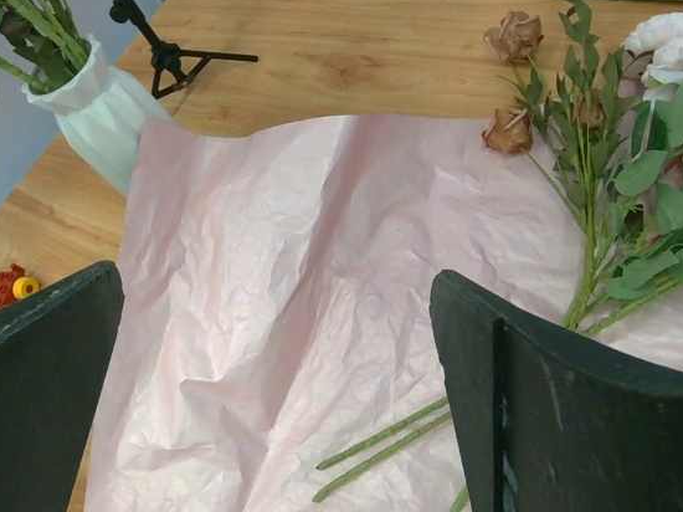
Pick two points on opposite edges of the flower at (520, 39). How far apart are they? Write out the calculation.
True size ≈ 4.4 cm
Opposite edges: (502, 18), (531, 52)
Size in the image = √((531 − 502)² + (52 − 18)²) = 45 px
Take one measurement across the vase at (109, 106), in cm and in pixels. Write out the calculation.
True size ≈ 7.3 cm
Opposite edges: (71, 145), (137, 79)
Size in the image = √((137 − 71)² + (145 − 79)²) = 93 px
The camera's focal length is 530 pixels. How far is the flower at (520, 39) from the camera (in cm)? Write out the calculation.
Distance = focal length × true size ÷ size in the image = 530 × 4.4 ÷ 45 = 51.8 cm
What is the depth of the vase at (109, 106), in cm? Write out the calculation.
Distance = focal length × true size ÷ size in the image = 530 × 7.3 ÷ 93 = 41.6 cm
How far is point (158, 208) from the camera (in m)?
0.436
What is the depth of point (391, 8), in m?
0.670
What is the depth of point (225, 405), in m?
0.423
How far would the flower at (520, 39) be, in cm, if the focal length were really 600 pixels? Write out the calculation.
Distance = focal length × true size ÷ size in the image = 600 × 4.4 ÷ 45 = 58.7 cm
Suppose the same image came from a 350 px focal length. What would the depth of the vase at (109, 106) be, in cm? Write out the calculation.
Distance = focal length × true size ÷ size in the image = 350 × 7.3 ÷ 93 = 27.5 cm
